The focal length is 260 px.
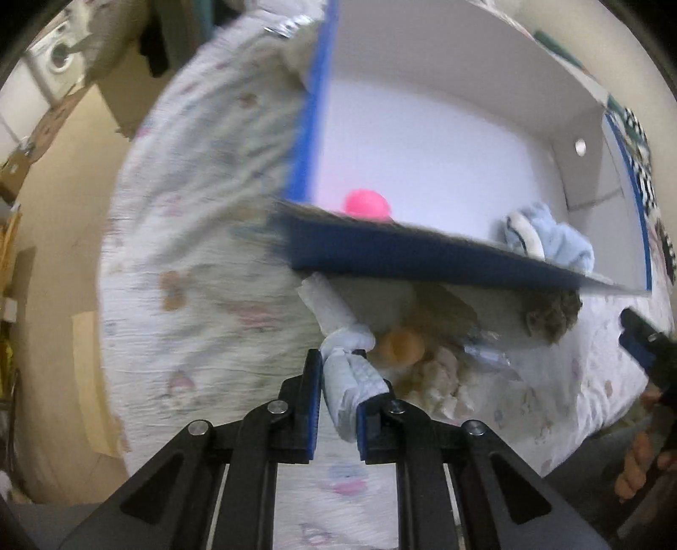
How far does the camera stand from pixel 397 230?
6.3cm

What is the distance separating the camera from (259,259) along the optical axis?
16.5cm

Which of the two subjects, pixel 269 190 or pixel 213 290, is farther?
pixel 269 190

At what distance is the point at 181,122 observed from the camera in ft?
0.570

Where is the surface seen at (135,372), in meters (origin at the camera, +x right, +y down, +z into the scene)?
(-0.134, 0.057, 0.130)

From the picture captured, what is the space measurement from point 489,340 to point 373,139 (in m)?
0.190

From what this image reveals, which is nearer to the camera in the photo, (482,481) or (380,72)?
(482,481)

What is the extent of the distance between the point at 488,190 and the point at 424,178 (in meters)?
0.070

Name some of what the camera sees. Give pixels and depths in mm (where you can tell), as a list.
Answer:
- blue cardboard box (423, 258)
- pink ball (366, 204): 142 mm

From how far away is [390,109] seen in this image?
7.72 inches

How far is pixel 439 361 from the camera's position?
0.153 m

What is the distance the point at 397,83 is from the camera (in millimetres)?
200

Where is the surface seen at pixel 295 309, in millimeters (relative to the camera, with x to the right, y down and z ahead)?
(-25, 14, 162)

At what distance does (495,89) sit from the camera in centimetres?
18.6

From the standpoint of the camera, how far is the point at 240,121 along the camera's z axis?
0.196 m

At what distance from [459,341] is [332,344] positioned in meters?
0.108

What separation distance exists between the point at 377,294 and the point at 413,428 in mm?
112
